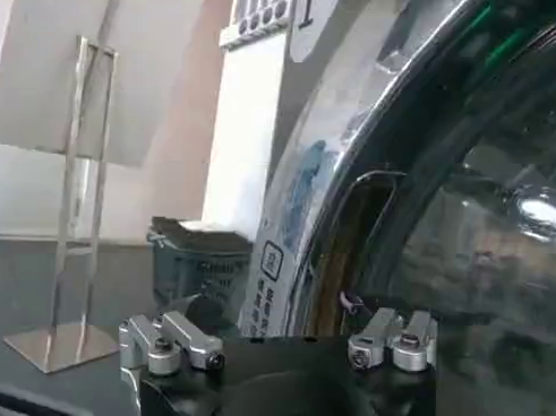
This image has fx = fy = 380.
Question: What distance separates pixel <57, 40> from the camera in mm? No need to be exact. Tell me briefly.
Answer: That's 1081 millimeters.

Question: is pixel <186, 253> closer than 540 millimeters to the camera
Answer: No

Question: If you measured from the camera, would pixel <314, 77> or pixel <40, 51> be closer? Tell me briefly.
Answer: Pixel <314, 77>, by the look of it.

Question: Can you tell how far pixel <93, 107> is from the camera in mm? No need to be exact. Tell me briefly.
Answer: About 1209 millimeters from the camera.

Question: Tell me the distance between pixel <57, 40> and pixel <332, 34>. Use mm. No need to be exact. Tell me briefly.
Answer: That's roughly 1113 millimeters.

